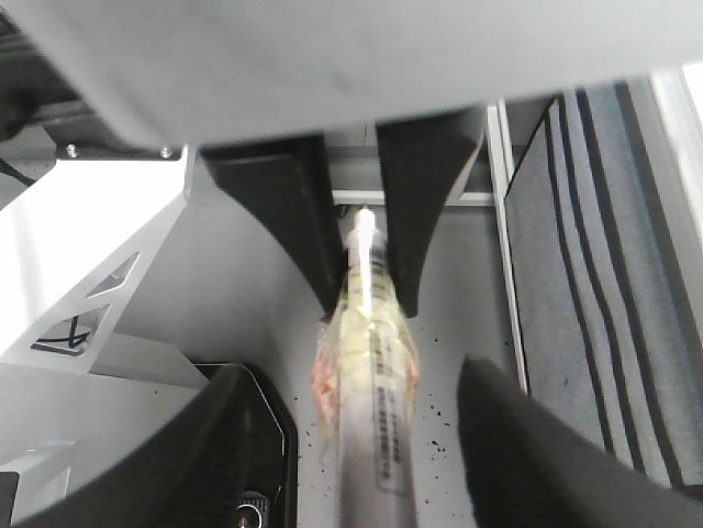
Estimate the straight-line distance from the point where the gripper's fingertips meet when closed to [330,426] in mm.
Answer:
16

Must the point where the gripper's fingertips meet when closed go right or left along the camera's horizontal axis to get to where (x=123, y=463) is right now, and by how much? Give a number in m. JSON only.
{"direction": "left", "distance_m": 0.033}

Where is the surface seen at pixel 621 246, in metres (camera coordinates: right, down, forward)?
(0.213, -0.004, 0.436)

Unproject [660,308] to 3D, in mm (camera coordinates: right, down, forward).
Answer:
(218, 40, 389)

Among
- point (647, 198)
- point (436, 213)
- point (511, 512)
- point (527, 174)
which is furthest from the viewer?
point (527, 174)

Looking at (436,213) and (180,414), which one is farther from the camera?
(436,213)

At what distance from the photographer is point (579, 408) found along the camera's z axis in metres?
0.50

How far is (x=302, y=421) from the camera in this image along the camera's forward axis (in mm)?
1047

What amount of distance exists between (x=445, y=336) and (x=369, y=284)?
1.02m

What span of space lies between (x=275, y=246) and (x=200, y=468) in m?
1.14

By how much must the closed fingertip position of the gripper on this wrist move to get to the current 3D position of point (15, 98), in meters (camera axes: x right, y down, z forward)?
(-0.115, -0.084, 0.066)

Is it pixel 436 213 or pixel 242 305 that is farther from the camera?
pixel 242 305

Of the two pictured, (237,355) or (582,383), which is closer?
(582,383)

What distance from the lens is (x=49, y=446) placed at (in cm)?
45.0

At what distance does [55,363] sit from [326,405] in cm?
43.6

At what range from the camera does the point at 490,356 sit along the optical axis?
1102 millimetres

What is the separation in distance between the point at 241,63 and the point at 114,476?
57mm

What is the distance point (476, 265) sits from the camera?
1.18 meters

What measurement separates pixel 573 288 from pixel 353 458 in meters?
0.47

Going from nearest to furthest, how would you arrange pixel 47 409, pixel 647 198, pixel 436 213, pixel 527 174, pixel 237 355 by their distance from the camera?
1. pixel 436 213
2. pixel 647 198
3. pixel 47 409
4. pixel 527 174
5. pixel 237 355

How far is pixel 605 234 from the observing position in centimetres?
45.7

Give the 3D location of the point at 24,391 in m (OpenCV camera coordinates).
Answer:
(-0.271, 0.113, 0.444)

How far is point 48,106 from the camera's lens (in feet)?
0.62

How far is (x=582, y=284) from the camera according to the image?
49.4 centimetres

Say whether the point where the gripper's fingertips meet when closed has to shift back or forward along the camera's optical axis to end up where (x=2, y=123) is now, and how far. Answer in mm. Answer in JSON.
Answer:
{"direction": "forward", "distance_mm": 67}

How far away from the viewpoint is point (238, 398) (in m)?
0.10
